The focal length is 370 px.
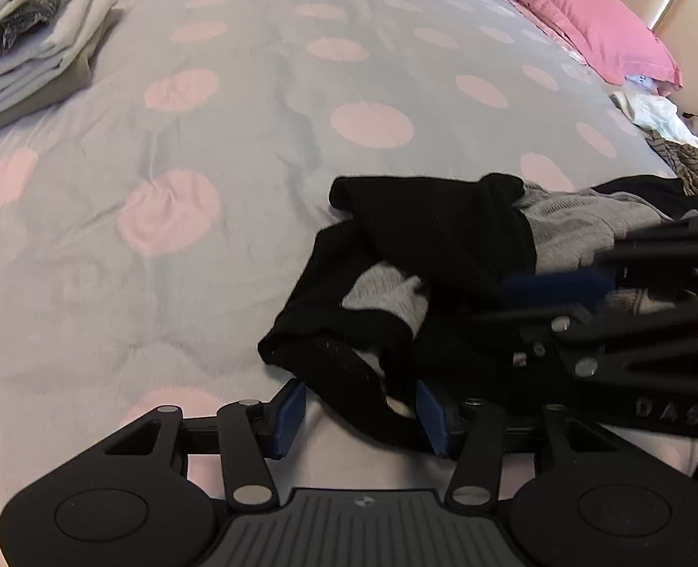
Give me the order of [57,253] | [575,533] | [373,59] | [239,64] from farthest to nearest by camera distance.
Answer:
1. [373,59]
2. [239,64]
3. [57,253]
4. [575,533]

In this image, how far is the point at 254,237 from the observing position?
221 millimetres

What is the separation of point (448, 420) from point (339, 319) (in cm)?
8.1

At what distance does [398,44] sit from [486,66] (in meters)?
0.129

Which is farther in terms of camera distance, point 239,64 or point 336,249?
point 239,64

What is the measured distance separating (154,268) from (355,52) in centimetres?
33.4

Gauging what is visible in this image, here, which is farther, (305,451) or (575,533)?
(305,451)

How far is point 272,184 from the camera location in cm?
24.4

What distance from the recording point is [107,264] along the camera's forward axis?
7.56 inches

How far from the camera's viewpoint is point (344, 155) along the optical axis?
10.62 inches

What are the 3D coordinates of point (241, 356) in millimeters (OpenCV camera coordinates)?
(-56, 37, 185)

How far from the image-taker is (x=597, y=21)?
1.958 ft

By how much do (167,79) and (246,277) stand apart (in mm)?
245

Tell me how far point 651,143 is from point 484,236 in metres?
0.570

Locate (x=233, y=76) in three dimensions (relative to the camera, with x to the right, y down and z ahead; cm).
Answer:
(-11.2, -20.0, 30.7)

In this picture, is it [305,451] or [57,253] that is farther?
[57,253]

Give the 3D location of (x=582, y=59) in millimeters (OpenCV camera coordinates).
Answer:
(525, -524, 612)

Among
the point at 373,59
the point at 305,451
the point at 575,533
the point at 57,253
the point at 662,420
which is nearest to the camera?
the point at 575,533

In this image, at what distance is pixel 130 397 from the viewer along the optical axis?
0.528ft

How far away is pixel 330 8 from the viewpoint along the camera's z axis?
445 mm

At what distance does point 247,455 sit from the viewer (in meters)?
0.074

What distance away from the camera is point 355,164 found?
10.46 inches

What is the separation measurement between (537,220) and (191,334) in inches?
8.61
